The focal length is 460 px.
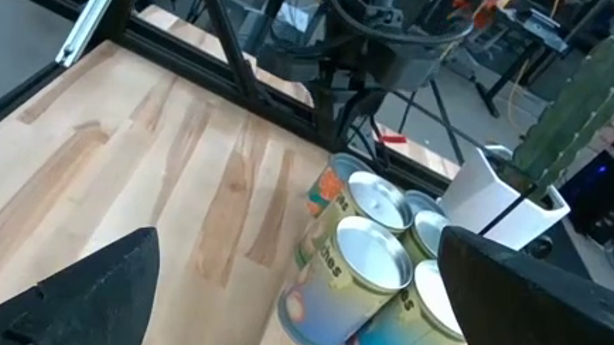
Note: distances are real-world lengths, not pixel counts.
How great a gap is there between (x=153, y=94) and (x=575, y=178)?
3.72 m

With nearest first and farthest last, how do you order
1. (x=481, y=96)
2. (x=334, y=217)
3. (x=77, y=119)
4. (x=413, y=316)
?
(x=413, y=316) → (x=334, y=217) → (x=77, y=119) → (x=481, y=96)

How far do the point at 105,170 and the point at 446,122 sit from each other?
10.378ft

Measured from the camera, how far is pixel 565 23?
14.173 feet

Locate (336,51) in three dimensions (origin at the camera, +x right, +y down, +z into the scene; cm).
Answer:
(2.4, -10.6, 41.0)

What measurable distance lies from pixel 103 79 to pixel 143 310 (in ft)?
1.80

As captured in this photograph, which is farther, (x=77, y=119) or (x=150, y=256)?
(x=77, y=119)

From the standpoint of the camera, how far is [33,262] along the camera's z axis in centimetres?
34.9

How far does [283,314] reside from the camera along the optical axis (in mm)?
383

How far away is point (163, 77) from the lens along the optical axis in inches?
25.37

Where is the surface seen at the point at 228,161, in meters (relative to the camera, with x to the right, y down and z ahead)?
(-0.100, -0.013, 0.575)

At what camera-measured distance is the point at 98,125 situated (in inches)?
19.81

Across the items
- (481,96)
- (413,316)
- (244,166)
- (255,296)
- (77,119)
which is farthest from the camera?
(481,96)

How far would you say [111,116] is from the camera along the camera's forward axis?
20.64 inches

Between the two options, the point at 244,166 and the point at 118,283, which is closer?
the point at 118,283

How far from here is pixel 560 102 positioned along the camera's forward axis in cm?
57.0

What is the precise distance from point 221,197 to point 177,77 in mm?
237

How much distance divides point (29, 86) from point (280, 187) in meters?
0.32

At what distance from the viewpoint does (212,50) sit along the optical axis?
761 millimetres

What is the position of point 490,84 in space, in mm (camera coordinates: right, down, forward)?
(1790, -871, 4709)

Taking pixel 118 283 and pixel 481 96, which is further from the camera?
pixel 481 96

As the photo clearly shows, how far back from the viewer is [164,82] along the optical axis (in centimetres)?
63.4
